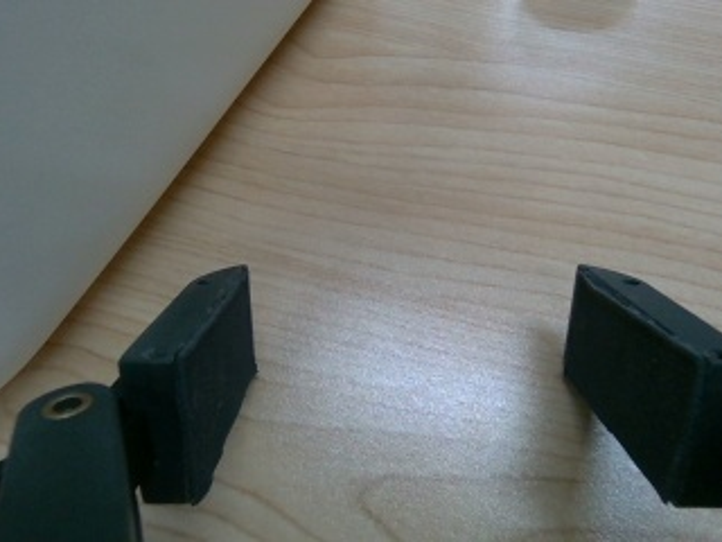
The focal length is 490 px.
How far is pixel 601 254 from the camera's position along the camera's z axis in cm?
12.0

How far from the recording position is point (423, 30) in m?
0.16

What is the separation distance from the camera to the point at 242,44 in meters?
0.12

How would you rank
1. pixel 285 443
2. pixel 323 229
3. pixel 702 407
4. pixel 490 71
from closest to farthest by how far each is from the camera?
pixel 702 407, pixel 285 443, pixel 323 229, pixel 490 71

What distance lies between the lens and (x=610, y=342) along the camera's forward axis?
0.255ft

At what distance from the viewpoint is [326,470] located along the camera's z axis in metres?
0.10

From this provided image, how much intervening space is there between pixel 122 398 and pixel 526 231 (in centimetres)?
9.8

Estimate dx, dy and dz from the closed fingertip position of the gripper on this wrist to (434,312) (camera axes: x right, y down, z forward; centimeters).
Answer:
(0.7, 0.3, 0.3)

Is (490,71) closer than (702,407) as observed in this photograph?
No

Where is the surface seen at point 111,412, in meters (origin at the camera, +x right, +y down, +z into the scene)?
(-0.031, 0.017, 0.061)

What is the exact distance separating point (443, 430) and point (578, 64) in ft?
0.40

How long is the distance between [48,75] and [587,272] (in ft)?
0.32

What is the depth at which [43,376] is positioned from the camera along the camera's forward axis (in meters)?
0.11

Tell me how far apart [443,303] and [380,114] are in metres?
0.06

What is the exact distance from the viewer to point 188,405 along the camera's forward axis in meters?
0.07

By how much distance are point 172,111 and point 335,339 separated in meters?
0.06

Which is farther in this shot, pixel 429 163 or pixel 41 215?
pixel 429 163

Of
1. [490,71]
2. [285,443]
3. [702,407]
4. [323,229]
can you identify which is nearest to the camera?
[702,407]

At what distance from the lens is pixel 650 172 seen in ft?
0.43

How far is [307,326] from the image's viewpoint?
0.376 feet

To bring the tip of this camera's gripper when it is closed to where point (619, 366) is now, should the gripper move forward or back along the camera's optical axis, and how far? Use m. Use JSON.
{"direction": "back", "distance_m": 0.036}

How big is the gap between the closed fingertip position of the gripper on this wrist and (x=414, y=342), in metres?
0.01

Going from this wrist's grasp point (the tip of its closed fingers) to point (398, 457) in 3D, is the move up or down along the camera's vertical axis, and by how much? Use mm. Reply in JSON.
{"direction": "down", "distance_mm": 32}

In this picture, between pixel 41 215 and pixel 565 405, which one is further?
pixel 565 405

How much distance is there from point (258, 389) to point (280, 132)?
0.07 metres

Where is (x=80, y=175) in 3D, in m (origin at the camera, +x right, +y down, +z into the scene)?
(-0.057, -0.019, 0.099)

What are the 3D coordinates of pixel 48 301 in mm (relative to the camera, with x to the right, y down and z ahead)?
(-56, 5, 88)
